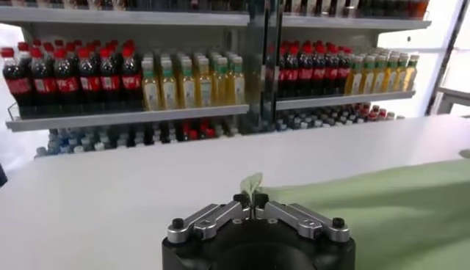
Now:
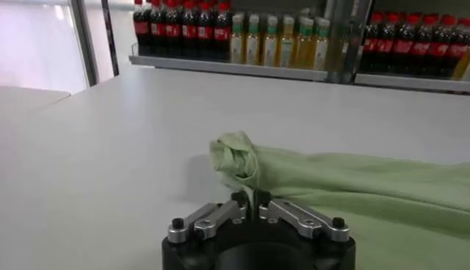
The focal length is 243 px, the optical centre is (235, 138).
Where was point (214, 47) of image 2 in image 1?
[125, 97]
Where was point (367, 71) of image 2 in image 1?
[283, 98]
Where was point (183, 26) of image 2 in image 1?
[82, 78]
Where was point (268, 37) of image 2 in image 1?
[185, 78]
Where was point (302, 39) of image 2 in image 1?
[220, 77]
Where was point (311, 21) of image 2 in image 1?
[225, 59]
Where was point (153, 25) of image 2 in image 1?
[37, 81]
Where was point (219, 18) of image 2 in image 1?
[126, 65]
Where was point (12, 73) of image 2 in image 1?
out of view
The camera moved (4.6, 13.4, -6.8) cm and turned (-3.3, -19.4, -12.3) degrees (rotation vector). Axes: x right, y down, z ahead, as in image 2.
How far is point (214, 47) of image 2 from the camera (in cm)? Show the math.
Same point in image 1: (125, 97)
Lens distortion: small
Corrected for the turn = (125, 97) rotated by (3.3, 19.4, 12.3) degrees = (224, 74)
Parallax in y = 74 − 47 = 27 px
Pixels from centre = 74 − 138 = -64 px
Depth = (focal length × move down − pixels from centre × move ahead) ÷ parallax = (243 × 13.4 − (-64) × (-6.8)) ÷ 27 = (3256.2 − 435.2) ÷ 27 = 2821 ÷ 27 = 104.5 cm
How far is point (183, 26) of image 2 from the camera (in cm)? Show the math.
Same point in image 1: (82, 78)
Lens distortion: small
Corrected for the turn = (82, 78) rotated by (3.3, 19.4, 12.3) degrees = (193, 52)
Parallax in y = 52 − 26 = 26 px
Pixels from centre = 52 − 138 = -86 px
Depth = (focal length × move down − pixels from centre × move ahead) ÷ parallax = (243 × 13.4 − (-86) × (-6.8)) ÷ 26 = (3256.2 − 584.8) ÷ 26 = 2671.4 ÷ 26 = 102.7 cm
